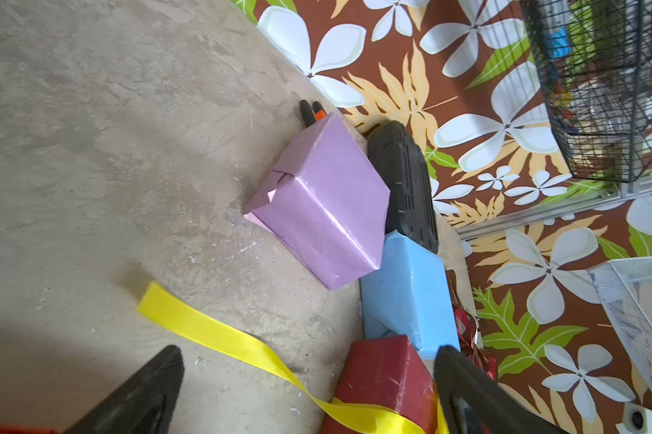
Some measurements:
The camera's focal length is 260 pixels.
What's nearer the fingertips, the yellow ribbon at (377,421) or the red box at (385,376)?
Options: the red box | the yellow ribbon
Answer: the yellow ribbon
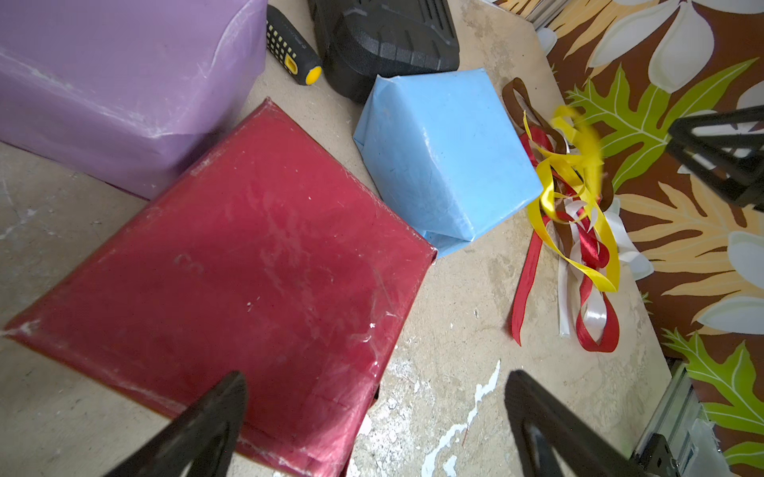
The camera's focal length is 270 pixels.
What's nearer the fingertips, the light blue box at (447,163) or the red box at (264,272)?
Options: the red box | the light blue box
Answer: the red box
